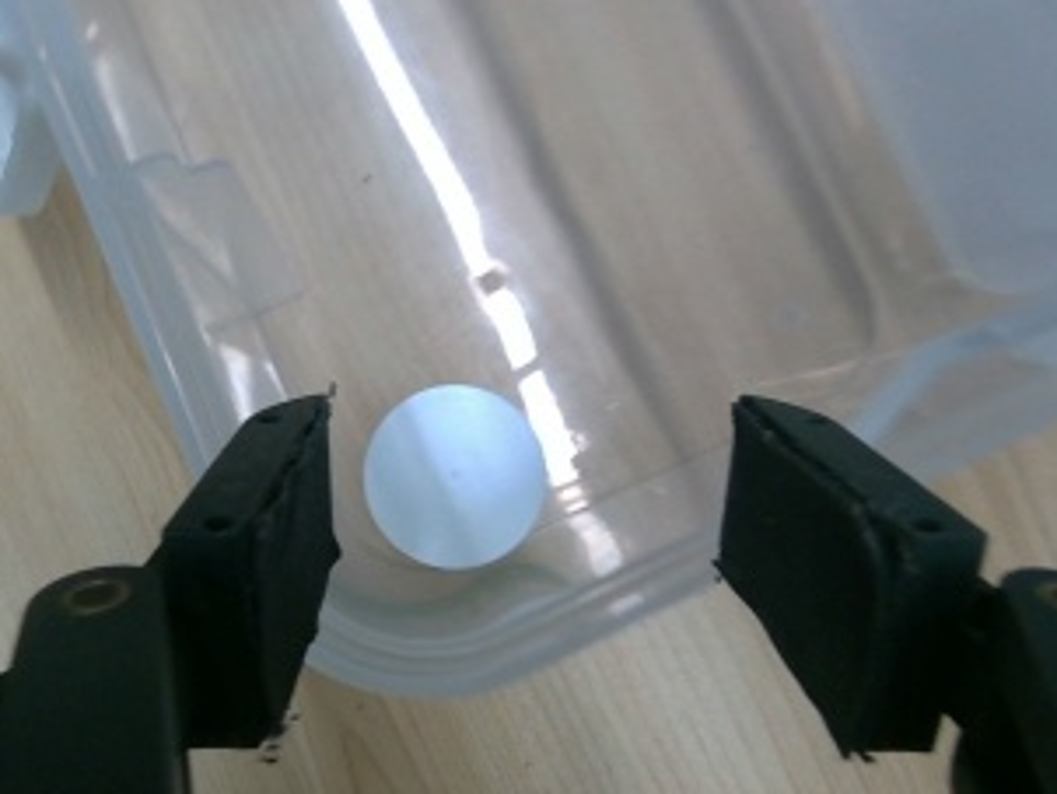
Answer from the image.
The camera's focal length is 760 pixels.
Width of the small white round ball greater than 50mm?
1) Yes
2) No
2)

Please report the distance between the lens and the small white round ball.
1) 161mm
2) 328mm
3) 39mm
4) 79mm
1)

